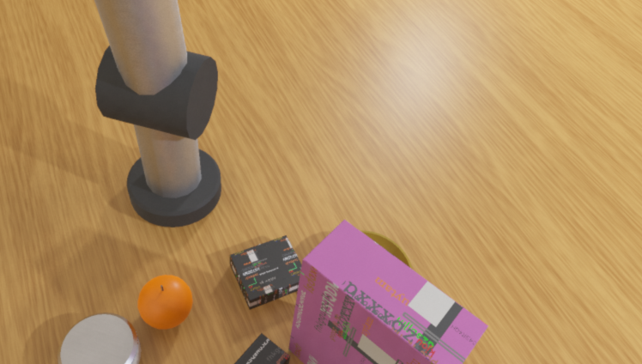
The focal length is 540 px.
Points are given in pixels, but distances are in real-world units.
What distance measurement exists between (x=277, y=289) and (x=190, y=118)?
237 millimetres

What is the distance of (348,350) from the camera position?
0.543m

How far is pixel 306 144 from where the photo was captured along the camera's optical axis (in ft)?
2.862

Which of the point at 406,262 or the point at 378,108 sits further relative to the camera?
the point at 378,108

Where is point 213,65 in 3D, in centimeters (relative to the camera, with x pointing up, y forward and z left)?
(13.7, 63.4, 12.7)

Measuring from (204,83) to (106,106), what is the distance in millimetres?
111

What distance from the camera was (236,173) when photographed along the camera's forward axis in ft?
2.688

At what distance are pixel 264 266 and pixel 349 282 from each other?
23.4 centimetres

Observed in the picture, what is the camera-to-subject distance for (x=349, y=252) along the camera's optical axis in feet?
1.649

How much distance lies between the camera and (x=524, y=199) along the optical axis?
0.849 meters

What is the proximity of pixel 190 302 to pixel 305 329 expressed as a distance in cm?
15.2

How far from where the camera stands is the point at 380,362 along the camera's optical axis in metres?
0.509

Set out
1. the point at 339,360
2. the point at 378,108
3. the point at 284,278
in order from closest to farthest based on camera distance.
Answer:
1. the point at 339,360
2. the point at 284,278
3. the point at 378,108

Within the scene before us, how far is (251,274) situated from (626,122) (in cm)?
74.2

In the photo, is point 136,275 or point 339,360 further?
point 136,275

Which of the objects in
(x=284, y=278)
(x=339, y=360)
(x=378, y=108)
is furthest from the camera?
(x=378, y=108)

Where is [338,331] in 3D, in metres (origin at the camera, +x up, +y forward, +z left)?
(-0.146, 0.532, -0.017)

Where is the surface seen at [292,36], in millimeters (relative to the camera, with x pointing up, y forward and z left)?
(282, 1046, 56)

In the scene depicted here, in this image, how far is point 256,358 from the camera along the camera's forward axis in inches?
23.90

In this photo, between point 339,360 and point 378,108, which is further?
point 378,108

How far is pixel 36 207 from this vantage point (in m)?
0.744

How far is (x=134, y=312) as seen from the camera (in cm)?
66.6

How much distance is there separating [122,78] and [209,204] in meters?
0.228
